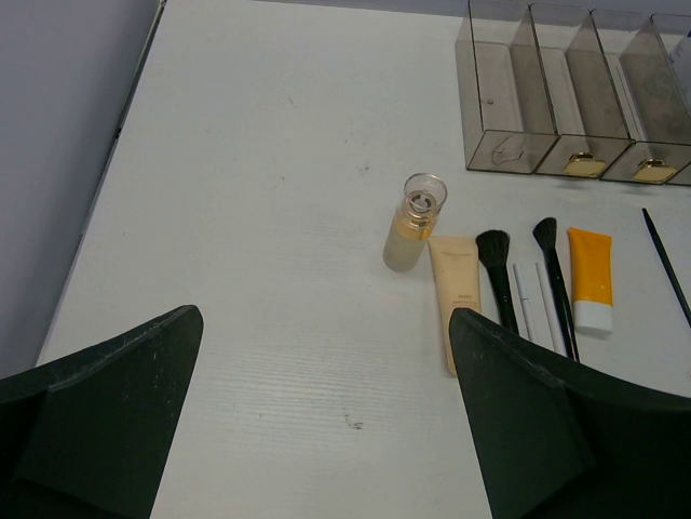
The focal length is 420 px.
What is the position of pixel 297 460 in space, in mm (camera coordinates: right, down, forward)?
(-36, 161, 351)

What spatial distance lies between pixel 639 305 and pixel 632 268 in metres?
0.04

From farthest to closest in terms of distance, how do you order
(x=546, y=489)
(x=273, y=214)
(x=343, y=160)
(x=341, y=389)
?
(x=343, y=160) > (x=273, y=214) > (x=341, y=389) > (x=546, y=489)

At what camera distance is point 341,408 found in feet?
1.21

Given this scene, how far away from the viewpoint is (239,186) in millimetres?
462

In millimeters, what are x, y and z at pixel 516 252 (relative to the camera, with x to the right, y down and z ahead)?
(185, -15, 441)

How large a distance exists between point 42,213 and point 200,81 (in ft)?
0.80

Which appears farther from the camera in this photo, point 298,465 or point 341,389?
point 341,389

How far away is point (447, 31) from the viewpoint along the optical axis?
0.58 m

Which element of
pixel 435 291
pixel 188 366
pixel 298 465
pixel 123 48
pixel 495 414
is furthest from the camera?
pixel 123 48

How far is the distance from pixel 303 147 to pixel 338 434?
12.24 inches

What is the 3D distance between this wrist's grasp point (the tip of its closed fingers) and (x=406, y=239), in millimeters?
234

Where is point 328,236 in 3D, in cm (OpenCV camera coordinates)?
(-1.2, -3.2, 44.0)

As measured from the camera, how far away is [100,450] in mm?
89

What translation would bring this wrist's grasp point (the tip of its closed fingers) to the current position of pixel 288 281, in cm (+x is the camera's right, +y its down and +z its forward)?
(-4.6, -0.2, 26.8)

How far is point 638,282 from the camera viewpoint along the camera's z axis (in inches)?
17.00

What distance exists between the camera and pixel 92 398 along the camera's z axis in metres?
0.09

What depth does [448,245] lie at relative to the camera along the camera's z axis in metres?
0.43

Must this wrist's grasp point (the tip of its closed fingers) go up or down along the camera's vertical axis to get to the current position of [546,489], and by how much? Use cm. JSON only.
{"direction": "down", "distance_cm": 2.6}

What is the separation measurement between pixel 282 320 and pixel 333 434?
0.11 metres

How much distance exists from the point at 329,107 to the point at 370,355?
0.31 metres

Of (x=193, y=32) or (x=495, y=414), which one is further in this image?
(x=193, y=32)

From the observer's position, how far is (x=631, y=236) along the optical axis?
0.46m

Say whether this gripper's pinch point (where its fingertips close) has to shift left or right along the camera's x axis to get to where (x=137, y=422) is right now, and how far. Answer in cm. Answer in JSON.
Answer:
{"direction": "left", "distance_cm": 4.5}

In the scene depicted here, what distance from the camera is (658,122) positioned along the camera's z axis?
0.50 m

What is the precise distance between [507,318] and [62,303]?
42.7 centimetres

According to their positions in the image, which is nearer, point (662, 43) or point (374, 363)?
point (374, 363)
